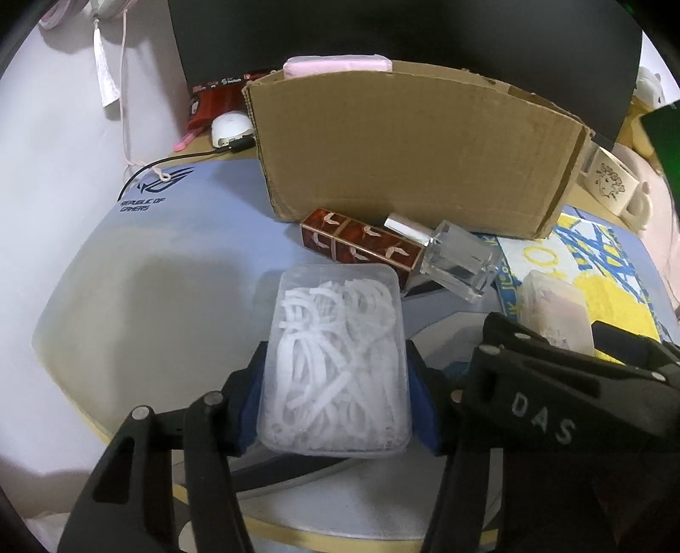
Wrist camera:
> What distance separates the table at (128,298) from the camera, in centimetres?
approximately 15.4 centimetres
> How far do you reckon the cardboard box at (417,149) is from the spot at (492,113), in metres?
approximately 0.050 metres
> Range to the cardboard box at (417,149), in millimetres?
approximately 129 millimetres
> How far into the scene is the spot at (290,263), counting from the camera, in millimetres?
approximately 169 millimetres
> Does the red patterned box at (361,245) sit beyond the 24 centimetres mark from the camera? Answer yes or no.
no
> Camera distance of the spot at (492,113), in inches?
approximately 3.9 inches
